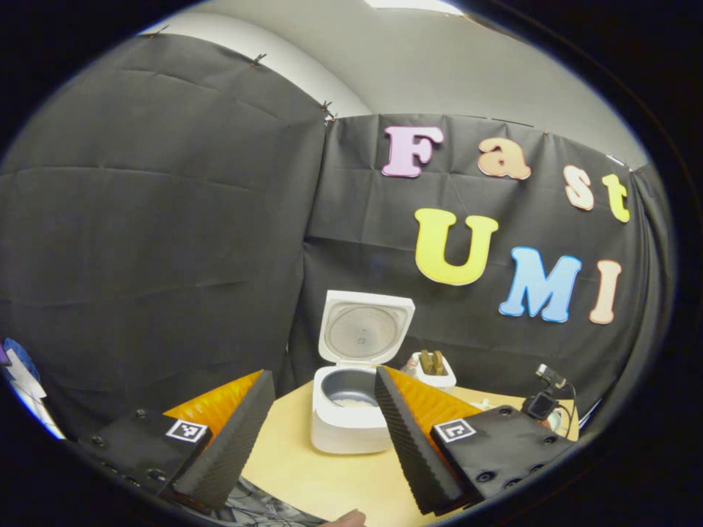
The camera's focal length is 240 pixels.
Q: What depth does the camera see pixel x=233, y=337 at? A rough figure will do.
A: 34 in
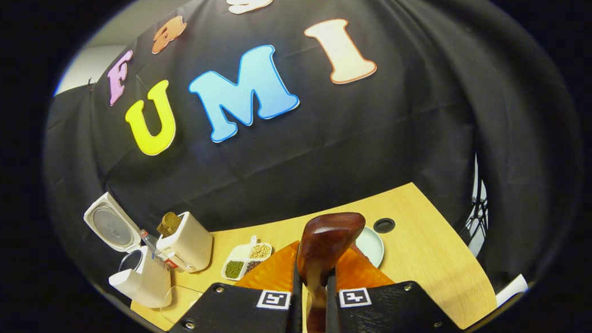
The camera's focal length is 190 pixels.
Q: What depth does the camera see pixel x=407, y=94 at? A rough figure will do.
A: 19 in
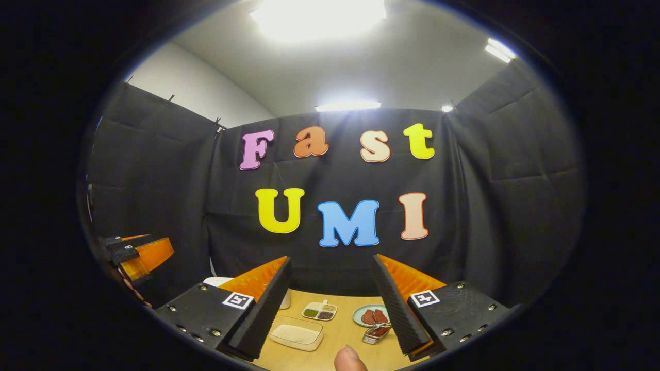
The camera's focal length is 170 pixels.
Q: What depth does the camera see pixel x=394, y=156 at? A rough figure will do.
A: 37 in
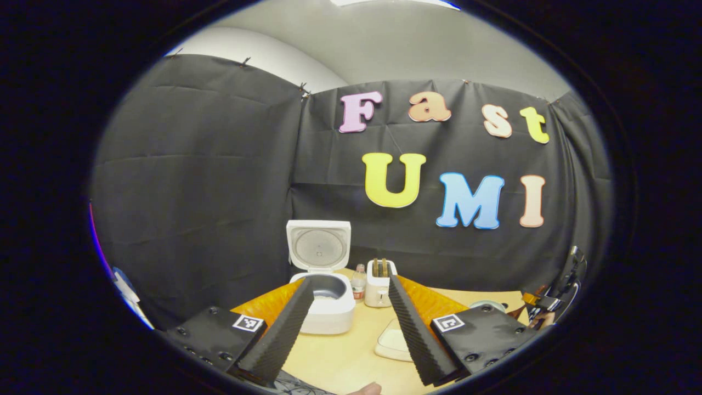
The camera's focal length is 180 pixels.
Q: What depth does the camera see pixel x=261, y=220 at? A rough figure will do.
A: 40 in
